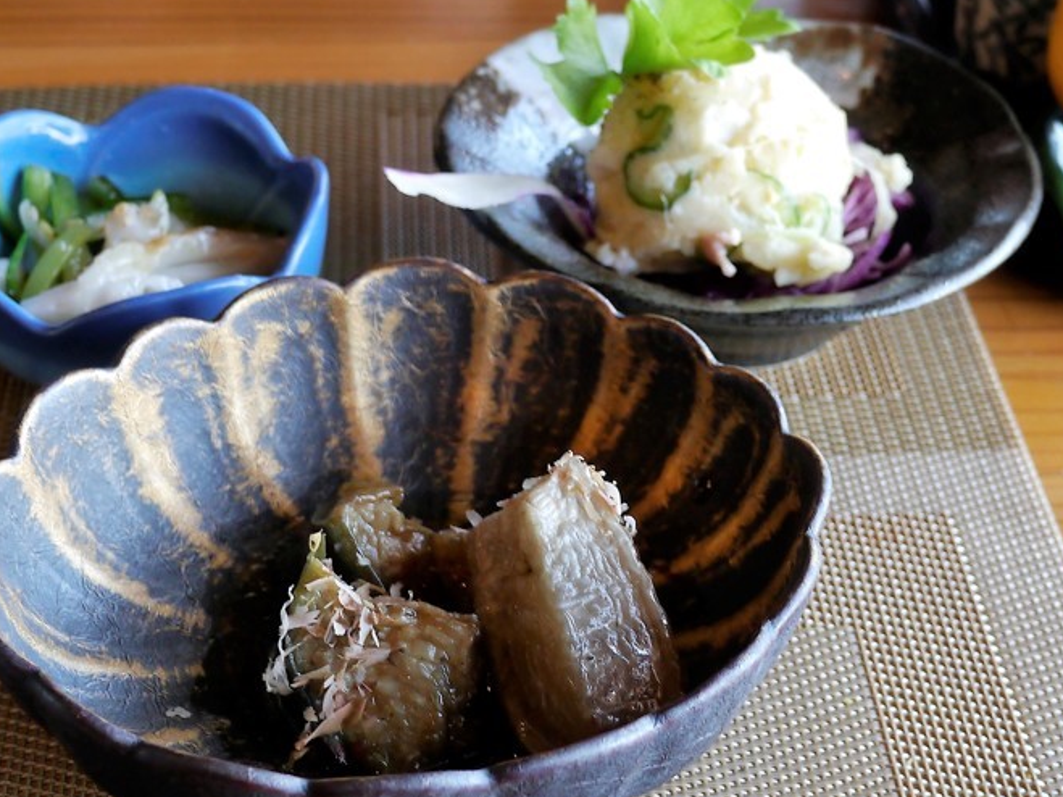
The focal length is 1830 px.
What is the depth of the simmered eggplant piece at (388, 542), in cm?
38.3
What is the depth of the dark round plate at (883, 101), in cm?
48.8
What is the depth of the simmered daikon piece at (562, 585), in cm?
36.0
